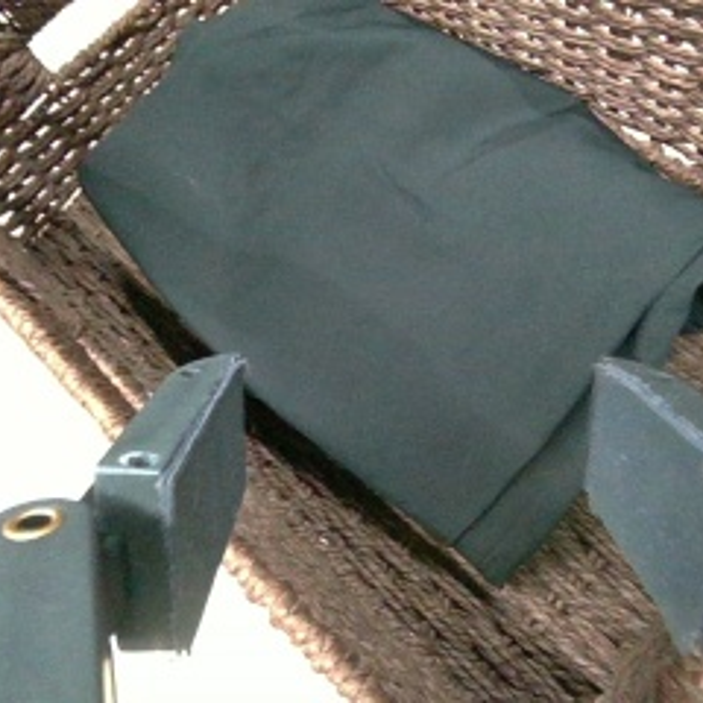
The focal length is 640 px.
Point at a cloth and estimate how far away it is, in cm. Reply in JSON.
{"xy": [408, 247], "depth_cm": 27.0}
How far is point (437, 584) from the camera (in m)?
0.250
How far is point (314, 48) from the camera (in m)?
0.290
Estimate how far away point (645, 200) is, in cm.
23.1
